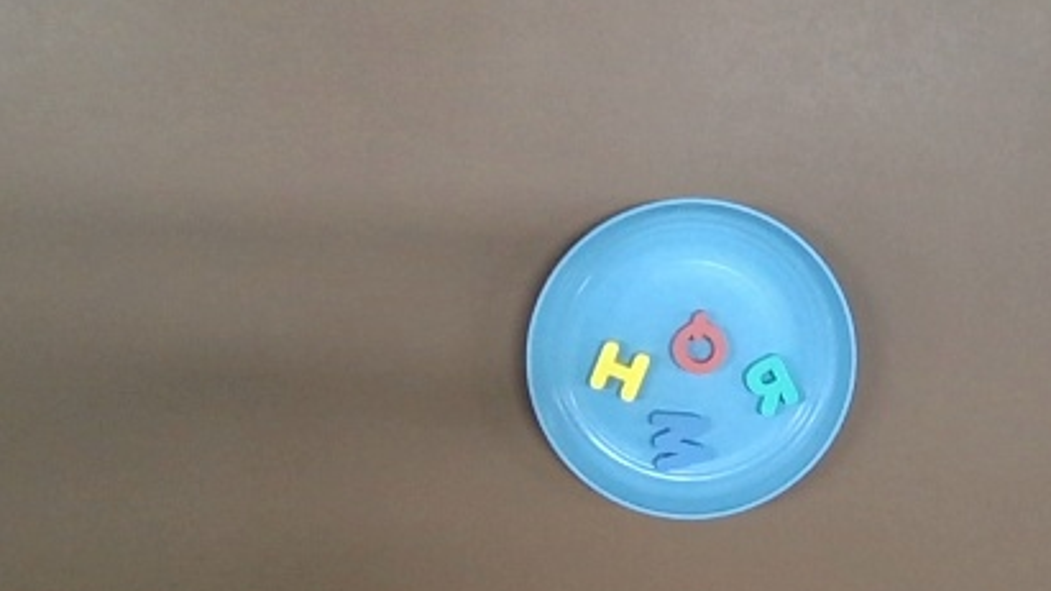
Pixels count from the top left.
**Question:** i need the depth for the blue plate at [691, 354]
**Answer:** 23.9in

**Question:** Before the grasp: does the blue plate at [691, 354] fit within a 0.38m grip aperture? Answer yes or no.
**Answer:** yes

